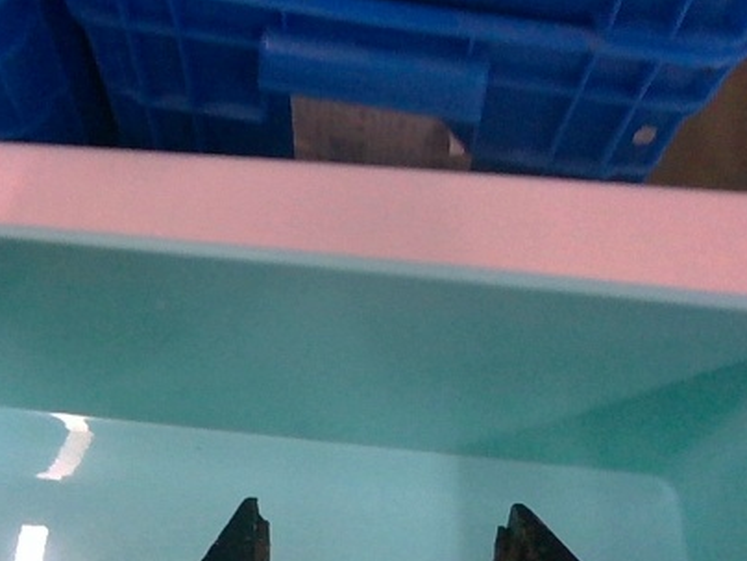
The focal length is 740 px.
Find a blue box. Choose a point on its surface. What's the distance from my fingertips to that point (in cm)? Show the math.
Where the fingertips would meet: at (380, 523), depth ≈ 10.1 cm
Blue box: at (206, 56), depth ≈ 35.7 cm
Ahead = object depth - fingertip depth = 35.7 - 10.1 = 25.6 cm
Right of the fingertips ≈ -6.1 cm
Down from the fingertips ≈ -16.8 cm
Total distance = √(ahead² + right² + down²) = √(25.6² + (-6.1)² + (-16.8)²) = 31.2 cm
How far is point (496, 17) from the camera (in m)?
0.314
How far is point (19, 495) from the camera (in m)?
0.259
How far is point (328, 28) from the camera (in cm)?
32.6
